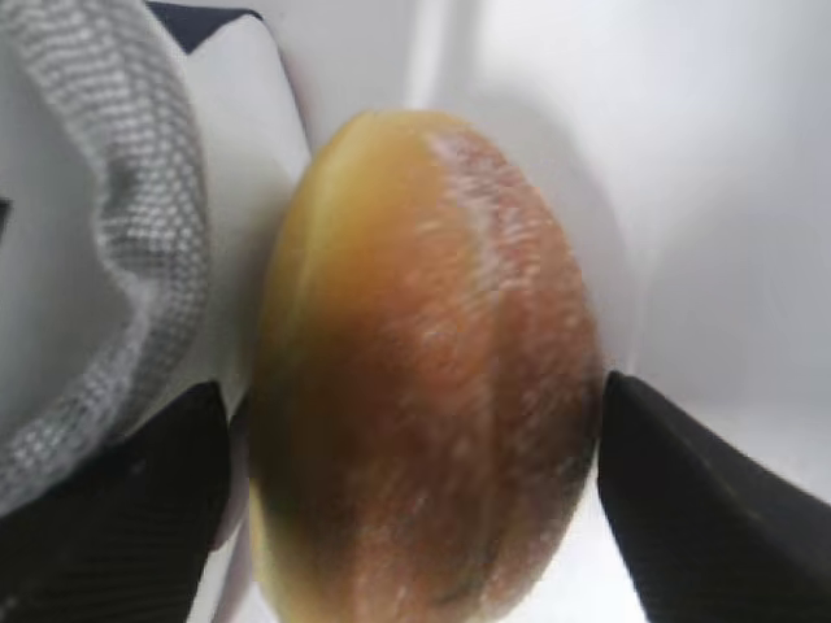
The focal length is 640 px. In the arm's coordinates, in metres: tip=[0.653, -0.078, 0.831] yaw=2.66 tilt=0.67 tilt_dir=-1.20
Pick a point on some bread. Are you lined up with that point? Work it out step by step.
Bread: pixel (429, 390)
Spot straight below the gripper: (412, 421)
Gap right in the image ≈ 0.014 m
Gap up in the image ≈ 0.010 m
Image right, in the arm's axes = (cos(yaw), sin(yaw)) = (cos(2.66), sin(2.66)) = (-0.886, 0.463)
Image up, in the arm's axes = (-sin(yaw), cos(yaw)) = (-0.463, -0.886)
Move = gap right × image right + gap up × image up = 0.014 × (-0.886, 0.463) + 0.010 × (-0.463, -0.886) = (-0.017, -0.002) m
Goal = tip + move = (0.653, -0.078) + (-0.017, -0.002) = (0.636, -0.080) m
Distance to move = √((-0.017)² + (-0.002)²) = 0.017 m
Lined up (within 0.02 m)? 0.017 < 0.02, so yes
